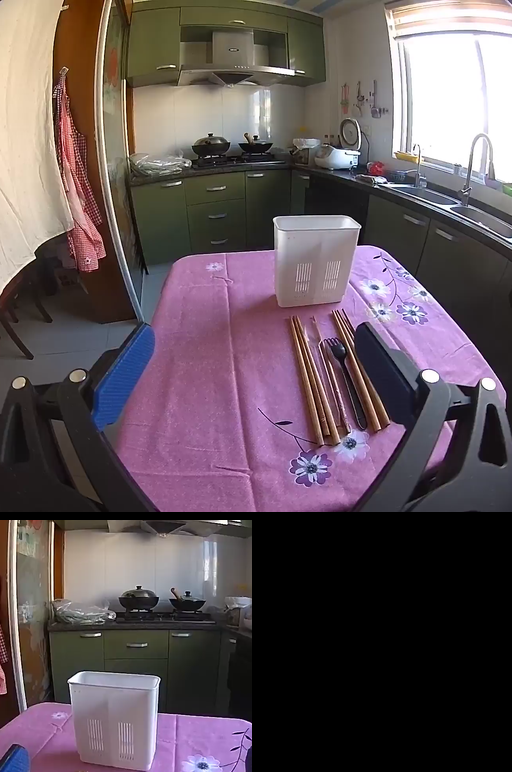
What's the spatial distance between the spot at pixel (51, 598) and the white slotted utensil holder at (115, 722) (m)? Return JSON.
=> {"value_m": 1.79}
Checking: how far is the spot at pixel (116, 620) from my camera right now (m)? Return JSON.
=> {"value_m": 2.02}
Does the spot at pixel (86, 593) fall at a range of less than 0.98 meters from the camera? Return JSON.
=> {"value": false}
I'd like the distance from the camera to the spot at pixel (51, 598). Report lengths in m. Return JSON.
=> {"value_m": 2.03}
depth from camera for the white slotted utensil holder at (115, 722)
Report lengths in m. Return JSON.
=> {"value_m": 0.41}
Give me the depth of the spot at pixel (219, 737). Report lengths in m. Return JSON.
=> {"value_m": 0.52}
